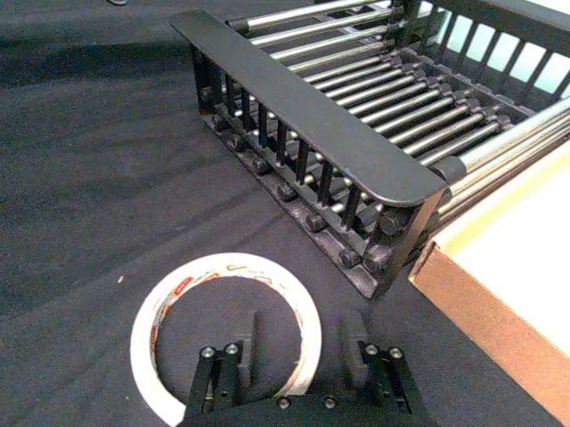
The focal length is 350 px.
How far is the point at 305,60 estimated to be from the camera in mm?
348

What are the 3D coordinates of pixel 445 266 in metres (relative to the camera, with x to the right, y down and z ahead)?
(0.081, 0.024, 0.178)

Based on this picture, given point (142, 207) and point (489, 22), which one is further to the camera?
point (489, 22)

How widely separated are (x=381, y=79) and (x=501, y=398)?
0.959 feet

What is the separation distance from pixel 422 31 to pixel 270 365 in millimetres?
375

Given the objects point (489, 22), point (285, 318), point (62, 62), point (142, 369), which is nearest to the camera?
point (142, 369)

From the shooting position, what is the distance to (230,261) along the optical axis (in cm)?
20.0

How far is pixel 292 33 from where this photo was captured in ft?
0.963

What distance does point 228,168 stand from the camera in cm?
26.9

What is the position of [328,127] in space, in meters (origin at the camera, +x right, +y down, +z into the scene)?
(0.018, -0.041, 0.157)

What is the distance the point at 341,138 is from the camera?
0.152 metres

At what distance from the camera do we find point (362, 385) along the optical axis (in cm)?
15.4

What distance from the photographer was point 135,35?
1.390 feet

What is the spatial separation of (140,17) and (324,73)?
289 millimetres

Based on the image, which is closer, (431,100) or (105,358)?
(105,358)

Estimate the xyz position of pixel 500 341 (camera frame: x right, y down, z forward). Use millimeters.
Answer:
(104, 60, 170)

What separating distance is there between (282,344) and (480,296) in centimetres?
10.0

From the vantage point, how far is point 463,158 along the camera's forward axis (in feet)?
0.534

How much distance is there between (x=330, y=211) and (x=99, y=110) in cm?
23.8

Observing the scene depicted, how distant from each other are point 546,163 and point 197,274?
23.0cm

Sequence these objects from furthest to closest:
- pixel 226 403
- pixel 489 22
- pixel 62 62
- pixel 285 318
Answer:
pixel 62 62 > pixel 489 22 > pixel 285 318 > pixel 226 403

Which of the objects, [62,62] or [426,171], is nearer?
[426,171]

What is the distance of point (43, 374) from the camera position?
164 millimetres
